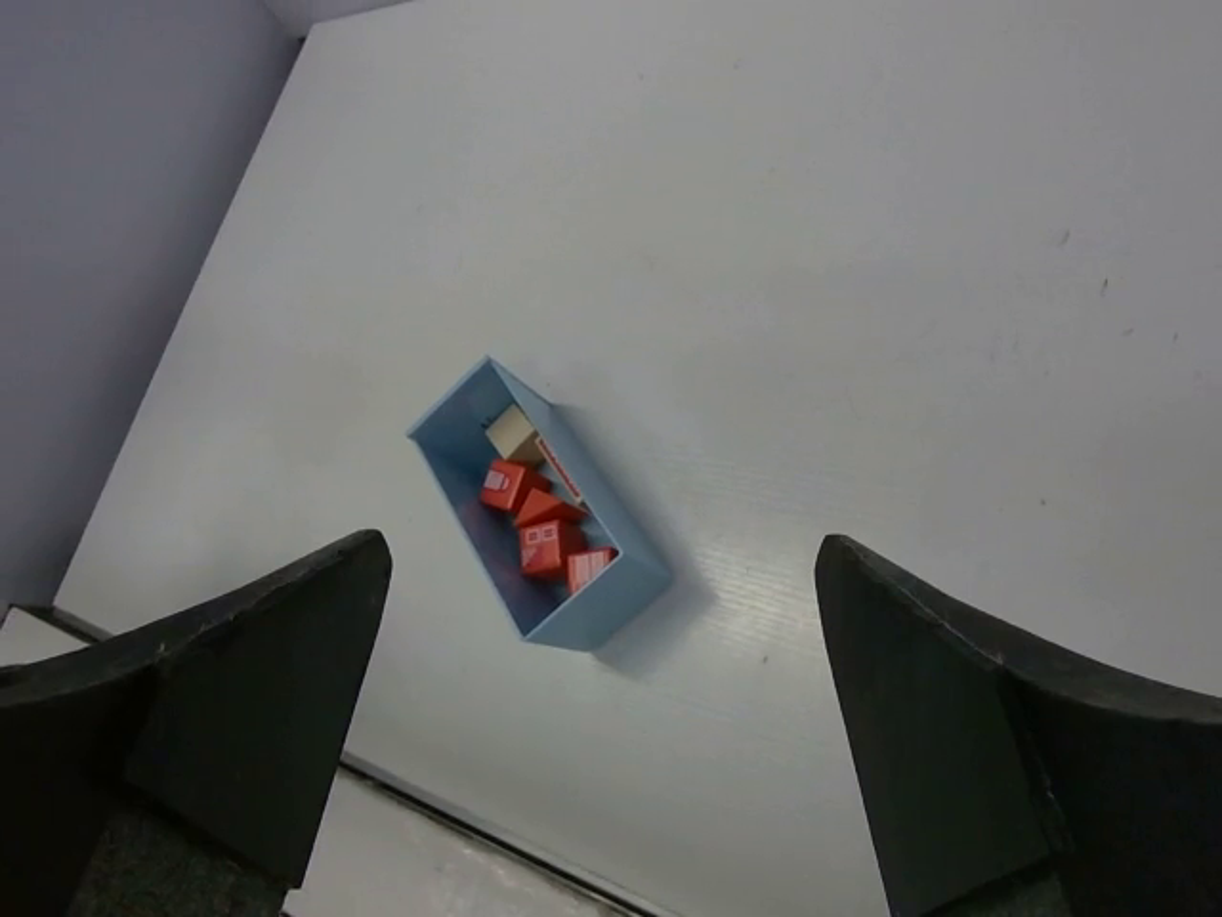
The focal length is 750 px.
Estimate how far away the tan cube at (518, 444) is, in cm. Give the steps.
True size ≈ 3.9 cm
Edge pixels: (500, 417), (531, 464)
Size in pixels = √((531 - 500)² + (464 - 417)²) = 56 px
Depth = focal length × true size / size in pixels = 750 × 3.9 / 56 = 52.2 cm
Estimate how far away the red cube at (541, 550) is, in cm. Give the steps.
True size ≈ 3.6 cm
Edge pixels: (520, 550), (579, 550)
Size in pixels = 579 - 520 = 59 px
Depth = focal length × true size / size in pixels = 750 × 3.6 / 59 = 45.8 cm
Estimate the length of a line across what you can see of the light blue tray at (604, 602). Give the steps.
True size ≈ 17.9 cm
Edge pixels: (449, 392), (614, 629)
Size in pixels = √((614 - 449)² + (629 - 392)²) = 289 px
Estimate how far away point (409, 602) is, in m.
0.525
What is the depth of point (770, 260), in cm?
48.4
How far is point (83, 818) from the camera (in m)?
0.068
